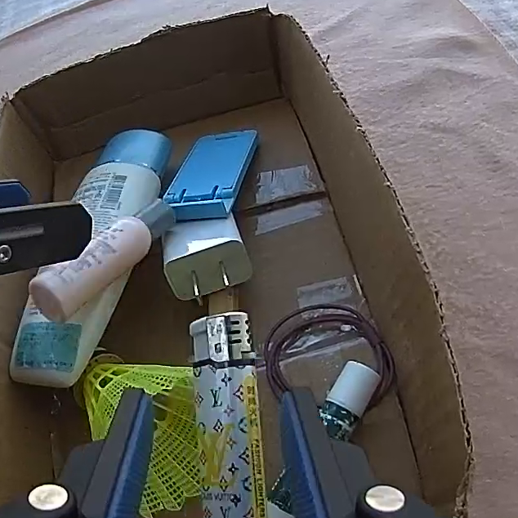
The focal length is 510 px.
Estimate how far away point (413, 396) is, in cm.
17.7
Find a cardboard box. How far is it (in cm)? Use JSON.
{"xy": [319, 213], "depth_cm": 24.6}
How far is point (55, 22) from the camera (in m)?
0.413
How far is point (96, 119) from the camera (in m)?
0.284
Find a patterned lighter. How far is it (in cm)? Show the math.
Pixel: (233, 376)
Endpoints: (200, 451), (261, 447)
Apparent span = sqrt((261 - 200)**2 + (451 - 447)**2) = 61 px
Real span ~ 1.5 cm
Distance = focal length * real span / apparent span = 510 * 1.5 / 61 = 12.5 cm
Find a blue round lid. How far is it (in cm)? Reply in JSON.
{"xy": [128, 147], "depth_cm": 25.0}
